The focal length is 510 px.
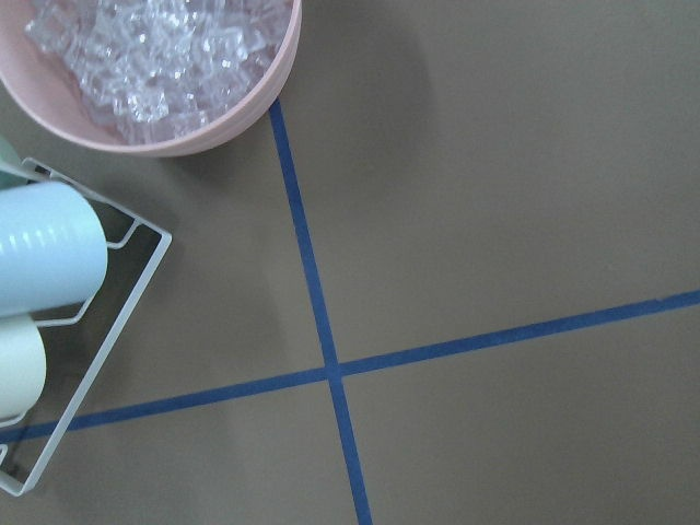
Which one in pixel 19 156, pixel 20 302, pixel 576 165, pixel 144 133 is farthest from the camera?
pixel 19 156

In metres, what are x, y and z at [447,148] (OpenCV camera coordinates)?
(0.071, -0.086, 0.372)

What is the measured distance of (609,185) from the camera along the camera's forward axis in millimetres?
360

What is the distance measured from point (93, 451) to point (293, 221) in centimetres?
22.8

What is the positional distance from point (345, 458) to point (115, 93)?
11.70 inches

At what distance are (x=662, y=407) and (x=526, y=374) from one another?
9.3 centimetres

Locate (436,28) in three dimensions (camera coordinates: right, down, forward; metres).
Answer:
(0.064, -0.176, 0.379)

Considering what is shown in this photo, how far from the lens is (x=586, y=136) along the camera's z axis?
0.363 meters

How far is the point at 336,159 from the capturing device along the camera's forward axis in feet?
1.241

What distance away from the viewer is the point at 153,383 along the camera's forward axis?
0.379m

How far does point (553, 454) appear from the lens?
0.351m

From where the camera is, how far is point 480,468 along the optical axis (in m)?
0.354

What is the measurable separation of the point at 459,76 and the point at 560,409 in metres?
0.249

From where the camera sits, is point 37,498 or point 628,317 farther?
point 37,498

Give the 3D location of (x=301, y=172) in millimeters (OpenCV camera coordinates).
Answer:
(-37, -70, 380)

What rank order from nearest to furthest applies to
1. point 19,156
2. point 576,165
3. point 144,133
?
point 144,133, point 576,165, point 19,156

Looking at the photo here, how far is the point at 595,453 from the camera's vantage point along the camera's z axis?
34.8 cm

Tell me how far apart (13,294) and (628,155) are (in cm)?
39.6

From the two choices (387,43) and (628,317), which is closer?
(628,317)

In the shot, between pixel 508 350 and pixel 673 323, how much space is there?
114 mm

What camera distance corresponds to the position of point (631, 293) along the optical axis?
0.354 m

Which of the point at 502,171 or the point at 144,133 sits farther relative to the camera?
the point at 502,171

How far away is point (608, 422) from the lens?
1.145 ft
